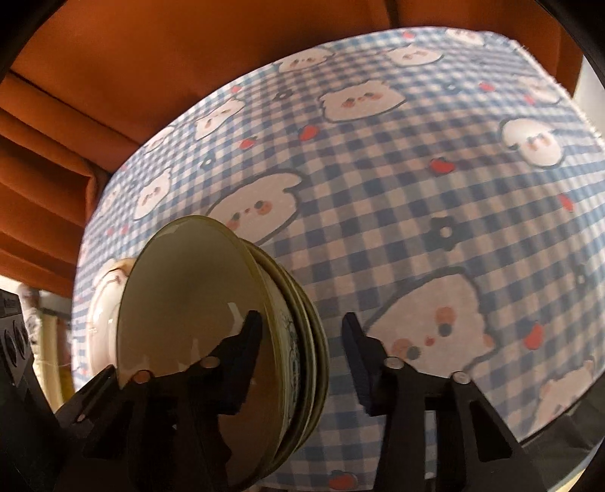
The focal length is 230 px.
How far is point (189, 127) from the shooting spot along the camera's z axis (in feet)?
1.095

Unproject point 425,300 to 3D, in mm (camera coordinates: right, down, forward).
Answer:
(85, 28, 142)

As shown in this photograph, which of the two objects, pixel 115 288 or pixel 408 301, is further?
pixel 115 288

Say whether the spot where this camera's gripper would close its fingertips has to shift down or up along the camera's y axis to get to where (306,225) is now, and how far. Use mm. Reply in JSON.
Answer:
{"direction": "up", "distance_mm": 64}

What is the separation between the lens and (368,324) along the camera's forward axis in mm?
151

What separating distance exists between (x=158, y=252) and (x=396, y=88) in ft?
0.968

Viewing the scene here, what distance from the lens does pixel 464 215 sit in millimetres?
146

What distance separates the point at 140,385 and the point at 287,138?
0.252 m

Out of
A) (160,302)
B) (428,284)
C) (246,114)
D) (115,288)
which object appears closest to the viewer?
(160,302)

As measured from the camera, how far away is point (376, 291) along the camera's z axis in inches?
6.13

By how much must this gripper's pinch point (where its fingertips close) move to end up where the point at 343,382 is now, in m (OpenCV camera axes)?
(0.028, 0.049, 0.015)

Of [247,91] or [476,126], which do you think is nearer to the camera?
[476,126]

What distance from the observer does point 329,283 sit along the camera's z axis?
0.169 m

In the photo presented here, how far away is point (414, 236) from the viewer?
0.157m

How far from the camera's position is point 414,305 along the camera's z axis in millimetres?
144

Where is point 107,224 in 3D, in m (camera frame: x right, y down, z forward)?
(-0.403, -0.074, 0.358)

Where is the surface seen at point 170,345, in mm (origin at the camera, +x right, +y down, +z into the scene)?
(-81, 54, 122)

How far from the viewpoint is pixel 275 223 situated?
201 mm

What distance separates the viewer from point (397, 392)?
0.197 feet

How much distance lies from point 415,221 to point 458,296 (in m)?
0.064

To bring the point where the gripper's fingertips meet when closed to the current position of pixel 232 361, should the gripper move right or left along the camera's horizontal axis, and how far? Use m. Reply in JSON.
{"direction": "left", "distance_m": 0.026}

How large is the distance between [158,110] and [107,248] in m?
0.299

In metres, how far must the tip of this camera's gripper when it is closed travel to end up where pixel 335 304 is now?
0.042

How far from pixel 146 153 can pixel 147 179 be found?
109 millimetres

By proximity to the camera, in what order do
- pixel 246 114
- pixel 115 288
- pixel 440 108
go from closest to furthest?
pixel 440 108, pixel 115 288, pixel 246 114

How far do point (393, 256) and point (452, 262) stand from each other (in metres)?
0.045
